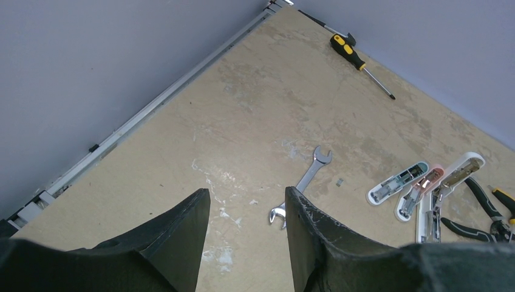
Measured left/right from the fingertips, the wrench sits 11.2 cm to the right.
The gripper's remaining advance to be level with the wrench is 21.3 cm.
